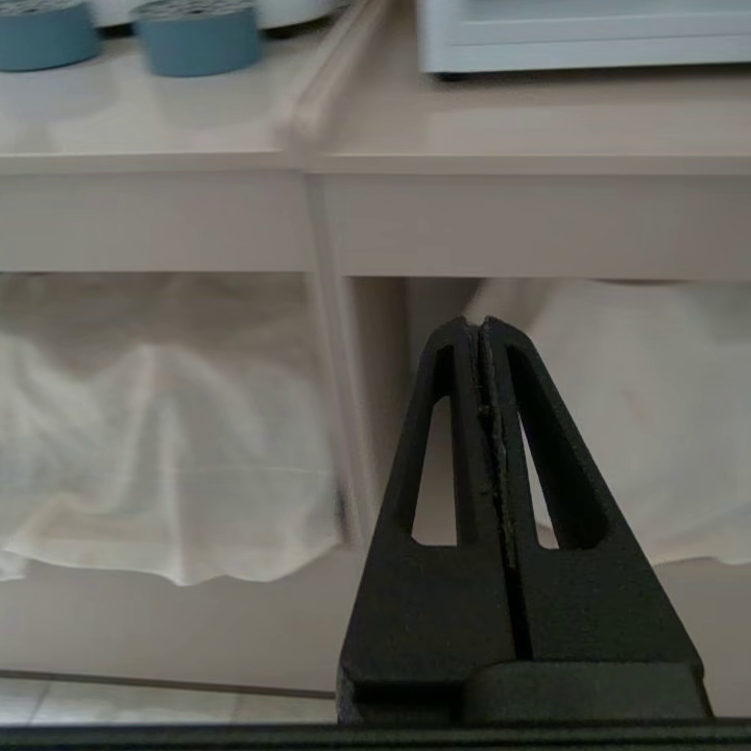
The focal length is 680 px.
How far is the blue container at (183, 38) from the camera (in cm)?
62.4
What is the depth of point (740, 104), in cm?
52.3
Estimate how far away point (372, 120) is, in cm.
52.5
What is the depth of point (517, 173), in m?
0.479
